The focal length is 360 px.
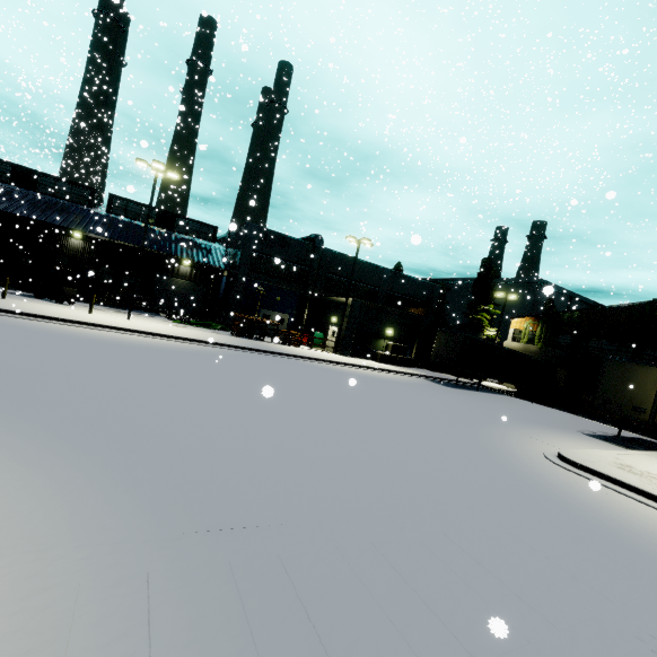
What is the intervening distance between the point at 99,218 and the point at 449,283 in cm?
5780

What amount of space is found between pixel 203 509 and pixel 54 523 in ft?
5.40

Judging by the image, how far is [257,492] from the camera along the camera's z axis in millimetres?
5722

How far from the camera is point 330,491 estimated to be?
624 centimetres

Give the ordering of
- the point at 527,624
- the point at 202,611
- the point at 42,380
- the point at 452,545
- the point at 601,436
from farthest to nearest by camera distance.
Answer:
the point at 601,436, the point at 42,380, the point at 452,545, the point at 527,624, the point at 202,611

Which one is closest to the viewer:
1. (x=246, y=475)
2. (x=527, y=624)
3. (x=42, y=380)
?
(x=527, y=624)

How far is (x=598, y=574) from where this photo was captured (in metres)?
5.34

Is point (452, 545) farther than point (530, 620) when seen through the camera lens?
Yes

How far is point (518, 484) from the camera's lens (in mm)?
8596

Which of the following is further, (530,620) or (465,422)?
(465,422)

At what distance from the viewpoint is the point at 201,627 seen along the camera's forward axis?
318cm

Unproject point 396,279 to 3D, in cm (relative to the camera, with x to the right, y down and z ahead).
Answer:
(809, -572, 4245)

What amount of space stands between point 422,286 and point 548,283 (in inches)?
956

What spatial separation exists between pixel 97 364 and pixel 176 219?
33.1 meters

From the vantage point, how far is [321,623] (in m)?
3.45

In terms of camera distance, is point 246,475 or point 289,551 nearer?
point 289,551

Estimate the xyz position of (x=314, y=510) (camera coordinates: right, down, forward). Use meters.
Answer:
(-0.21, 2.83, 5.52)

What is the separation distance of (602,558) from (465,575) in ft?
10.1

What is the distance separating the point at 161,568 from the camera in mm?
3769

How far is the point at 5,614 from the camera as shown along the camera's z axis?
2.96m

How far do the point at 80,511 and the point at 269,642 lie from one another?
112 inches

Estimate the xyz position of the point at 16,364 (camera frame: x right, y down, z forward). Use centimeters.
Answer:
(-839, 97, 996)

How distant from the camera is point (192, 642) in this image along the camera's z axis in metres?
3.02
